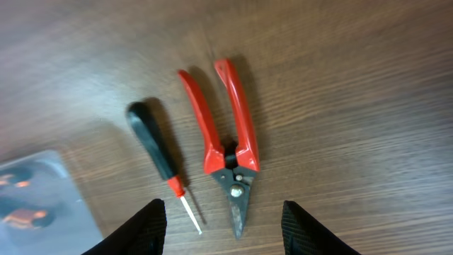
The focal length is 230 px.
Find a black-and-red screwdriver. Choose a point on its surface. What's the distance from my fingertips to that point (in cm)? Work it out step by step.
Where the fingertips would meet: at (223, 211), depth ≈ 9.5 cm
Black-and-red screwdriver: at (140, 119), depth ≈ 20.1 cm
Forward = object depth − fingertip depth = 20.1 − 9.5 = 10.6 cm
Right of the fingertips ≈ -7.3 cm
Down from the fingertips ≈ -4.1 cm
Straight-line distance = √(forward² + right² + down²) = √(10.6² + (-7.3)² + (-4.1)²) = 13.5 cm
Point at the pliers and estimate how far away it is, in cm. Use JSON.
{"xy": [231, 167], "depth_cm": 20.6}
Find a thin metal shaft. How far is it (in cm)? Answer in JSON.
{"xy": [182, 198], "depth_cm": 23.6}
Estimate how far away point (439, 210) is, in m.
0.200
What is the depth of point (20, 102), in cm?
23.5
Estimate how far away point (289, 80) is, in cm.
18.9
